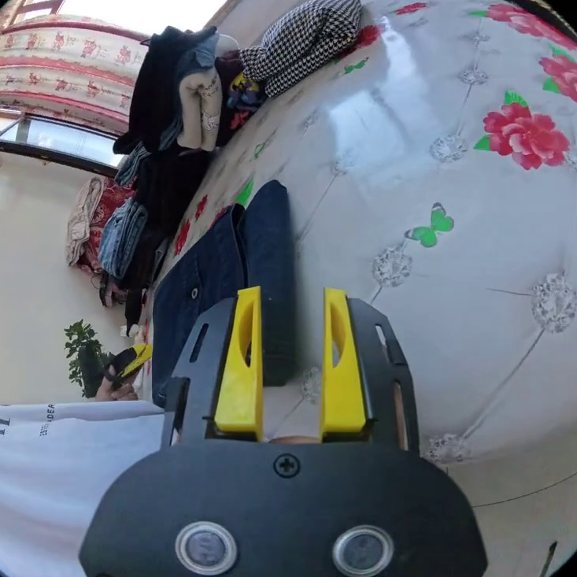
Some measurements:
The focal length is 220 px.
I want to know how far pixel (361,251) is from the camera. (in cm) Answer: 18.3 centimetres.
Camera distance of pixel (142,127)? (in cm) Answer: 43.1 centimetres.
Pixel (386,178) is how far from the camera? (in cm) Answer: 17.7 centimetres.
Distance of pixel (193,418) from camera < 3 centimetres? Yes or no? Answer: No.
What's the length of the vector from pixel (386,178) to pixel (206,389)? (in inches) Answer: 8.3 inches.
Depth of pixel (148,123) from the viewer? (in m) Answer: 0.427 metres.
